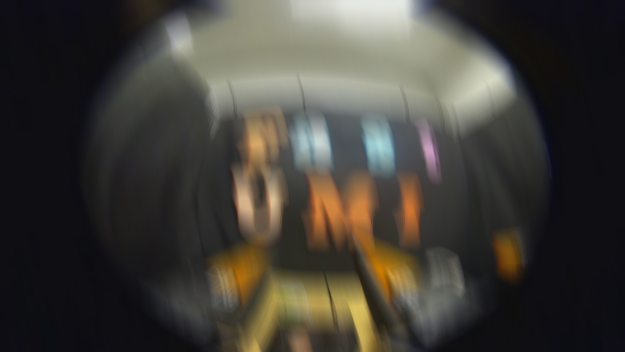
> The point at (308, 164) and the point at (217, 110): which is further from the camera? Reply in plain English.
Between the point at (308, 164) and the point at (217, 110), the greater distance from the camera belongs to the point at (217, 110).
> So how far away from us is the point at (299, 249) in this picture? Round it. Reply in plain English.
Along the camera's viewing axis, the point at (299, 249) is 0.76 m out.
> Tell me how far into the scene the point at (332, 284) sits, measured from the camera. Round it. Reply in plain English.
The range from the camera to the point at (332, 284) is 0.71 m.
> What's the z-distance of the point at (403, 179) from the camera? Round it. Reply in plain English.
From the viewpoint of this photo, the point at (403, 179) is 0.78 m away.
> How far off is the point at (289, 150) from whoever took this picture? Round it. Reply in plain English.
Along the camera's viewing axis, the point at (289, 150) is 0.87 m out.
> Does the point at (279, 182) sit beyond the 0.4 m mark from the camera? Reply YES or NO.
YES.
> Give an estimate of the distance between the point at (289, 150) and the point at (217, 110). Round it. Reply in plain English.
The point at (217, 110) lies at a distance from the point at (289, 150) of about 0.79 m.
